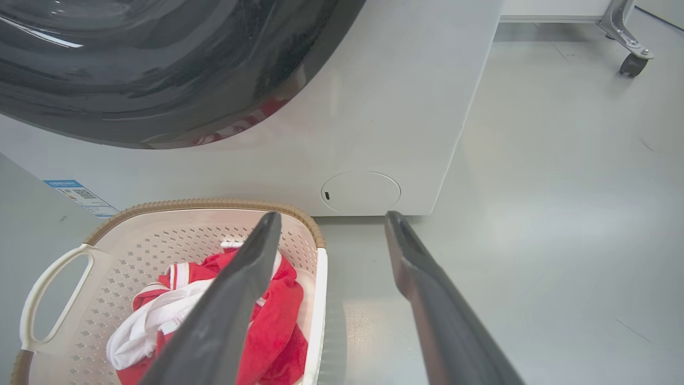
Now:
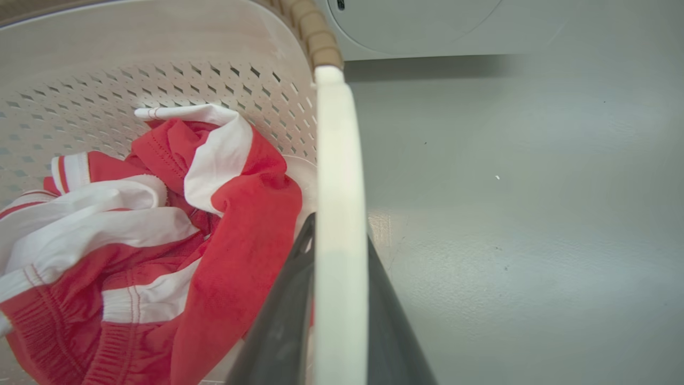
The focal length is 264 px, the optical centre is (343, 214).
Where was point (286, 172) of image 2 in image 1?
[296, 279]
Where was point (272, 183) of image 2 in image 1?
[289, 284]
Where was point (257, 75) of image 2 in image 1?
[290, 234]
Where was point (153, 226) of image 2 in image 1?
hidden
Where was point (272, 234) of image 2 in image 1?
[287, 312]
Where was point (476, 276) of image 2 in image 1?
[399, 340]
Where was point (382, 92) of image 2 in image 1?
[348, 237]
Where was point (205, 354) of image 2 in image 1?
[251, 374]
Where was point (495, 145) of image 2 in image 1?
hidden
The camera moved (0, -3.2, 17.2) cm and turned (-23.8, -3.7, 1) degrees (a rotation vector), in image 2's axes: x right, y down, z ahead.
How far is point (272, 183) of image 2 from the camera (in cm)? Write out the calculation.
Same point in image 1: (289, 284)
Lens distortion: small
Corrected for the turn = (289, 284) rotated by (23.8, 3.7, -1) degrees = (308, 173)
Shift in x = 308 − 272 = 36 px
Pixels from centre = 308 − 343 = -35 px
Depth = (focal length × move right − pixels from centre × move ahead) ÷ shift = (264 × 0 − (-35) × 17.2) ÷ 36 = (0 − (-602)) ÷ 36 = 602 ÷ 36 = 16.7 cm
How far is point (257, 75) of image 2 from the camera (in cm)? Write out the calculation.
Same point in image 1: (290, 234)
Lens distortion: small
Corrected for the turn = (290, 234) rotated by (23.8, 3.7, -1) degrees = (305, 122)
Shift in x = 305 − 257 = 48 px
Pixels from centre = 305 − 343 = -38 px
Depth = (focal length × move right − pixels from centre × move ahead) ÷ shift = (264 × 0 − (-38) × 17.2) ÷ 48 = (0 − (-653.6)) ÷ 48 = 653.6 ÷ 48 = 13.6 cm
